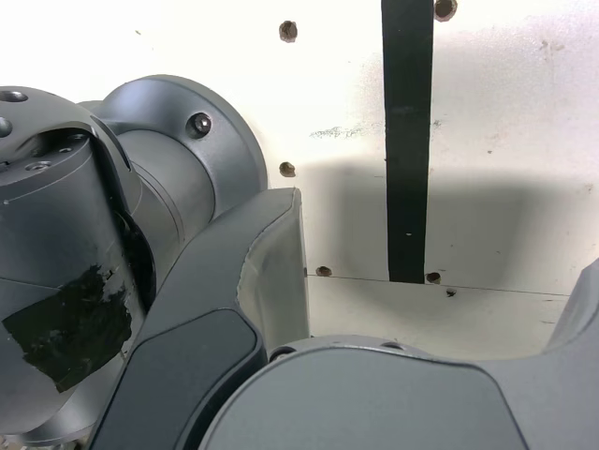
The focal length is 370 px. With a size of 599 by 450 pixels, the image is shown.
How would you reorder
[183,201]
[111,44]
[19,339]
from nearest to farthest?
[19,339], [183,201], [111,44]

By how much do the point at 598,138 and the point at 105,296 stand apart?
202 mm

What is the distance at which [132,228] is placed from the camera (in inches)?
5.29

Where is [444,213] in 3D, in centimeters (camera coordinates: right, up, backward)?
(7.5, 0.6, -18.6)

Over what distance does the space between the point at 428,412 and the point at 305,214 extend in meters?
0.16

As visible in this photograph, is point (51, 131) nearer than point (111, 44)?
Yes

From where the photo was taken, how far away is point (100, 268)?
0.12 m

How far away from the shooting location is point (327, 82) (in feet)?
0.55

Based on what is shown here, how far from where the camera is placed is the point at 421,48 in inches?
5.91

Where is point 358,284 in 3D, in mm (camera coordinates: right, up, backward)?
(39, -37, -227)

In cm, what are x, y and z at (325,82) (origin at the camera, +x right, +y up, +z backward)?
(1.3, 6.6, -16.8)

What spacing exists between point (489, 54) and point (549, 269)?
114 millimetres

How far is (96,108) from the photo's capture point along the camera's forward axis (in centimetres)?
19.4

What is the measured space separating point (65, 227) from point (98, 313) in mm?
35

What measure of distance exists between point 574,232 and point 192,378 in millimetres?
189

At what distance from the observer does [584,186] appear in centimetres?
16.1

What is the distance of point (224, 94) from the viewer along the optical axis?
0.18 metres

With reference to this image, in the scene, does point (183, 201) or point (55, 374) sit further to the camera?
point (183, 201)

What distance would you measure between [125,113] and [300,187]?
0.10m

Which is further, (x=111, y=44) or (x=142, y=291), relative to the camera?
(x=111, y=44)

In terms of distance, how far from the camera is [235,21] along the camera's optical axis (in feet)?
0.54

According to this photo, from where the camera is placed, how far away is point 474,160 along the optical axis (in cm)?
16.9

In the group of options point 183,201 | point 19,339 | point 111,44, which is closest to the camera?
point 19,339
